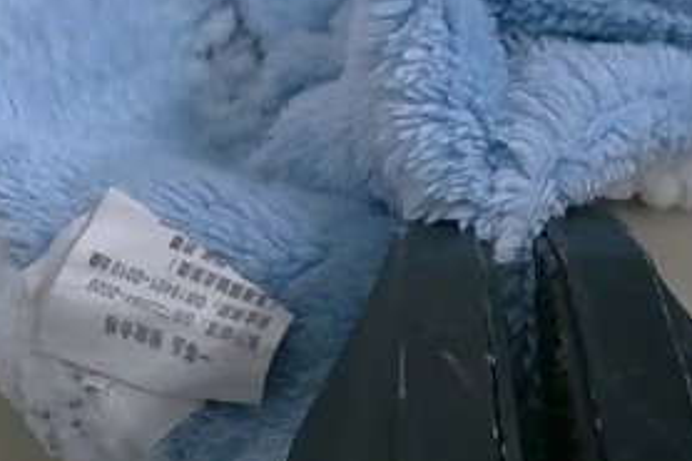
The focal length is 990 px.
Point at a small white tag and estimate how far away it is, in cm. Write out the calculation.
Position in the image: (160, 320)
Edges: (63, 234), (240, 402)
Apparent span = √((240 - 63)² + (402 - 234)²) = 244 px
Real span ≈ 2.5 cm
Distance from the camera = focal length · real span / apparent span = 990 · 2.5 / 244 = 10.1 cm
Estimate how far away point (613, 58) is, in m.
0.096
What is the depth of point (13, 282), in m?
0.101
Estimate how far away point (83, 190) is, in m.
0.106
